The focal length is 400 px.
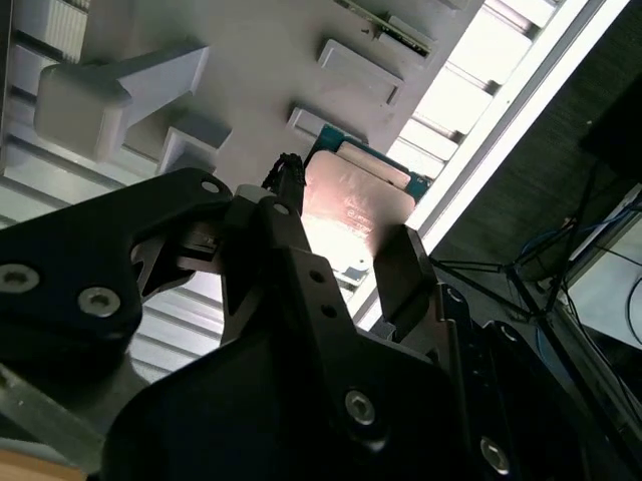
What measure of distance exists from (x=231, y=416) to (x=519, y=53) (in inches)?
11.41

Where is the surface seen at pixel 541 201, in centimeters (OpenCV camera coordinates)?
(68.3, -11.0, 121.7)

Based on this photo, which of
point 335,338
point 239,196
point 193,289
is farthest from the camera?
point 193,289

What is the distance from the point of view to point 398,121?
280 mm

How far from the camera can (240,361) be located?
71 mm

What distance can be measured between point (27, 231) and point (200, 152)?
23.8cm

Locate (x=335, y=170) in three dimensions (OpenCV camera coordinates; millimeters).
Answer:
(6, -24, 145)

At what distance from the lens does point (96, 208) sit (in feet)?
0.27

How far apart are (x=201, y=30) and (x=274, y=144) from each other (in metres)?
0.09

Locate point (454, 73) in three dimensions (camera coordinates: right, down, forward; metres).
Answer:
(0.092, -0.112, 0.269)

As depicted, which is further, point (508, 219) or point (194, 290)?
point (508, 219)

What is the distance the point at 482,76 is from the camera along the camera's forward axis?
270 mm

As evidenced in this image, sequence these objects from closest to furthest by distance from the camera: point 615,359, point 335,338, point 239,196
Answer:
point 335,338 → point 239,196 → point 615,359

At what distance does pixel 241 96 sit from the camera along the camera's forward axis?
0.28 meters

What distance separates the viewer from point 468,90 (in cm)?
27.4

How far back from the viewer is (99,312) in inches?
2.50

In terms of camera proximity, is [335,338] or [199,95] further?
[199,95]

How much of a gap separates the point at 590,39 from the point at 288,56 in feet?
0.64

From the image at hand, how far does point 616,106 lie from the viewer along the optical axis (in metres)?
1.05

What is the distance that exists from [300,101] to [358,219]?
0.499ft

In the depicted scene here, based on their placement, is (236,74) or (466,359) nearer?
(466,359)

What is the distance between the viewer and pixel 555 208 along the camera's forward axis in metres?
1.23

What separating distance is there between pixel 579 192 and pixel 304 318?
138.0 cm
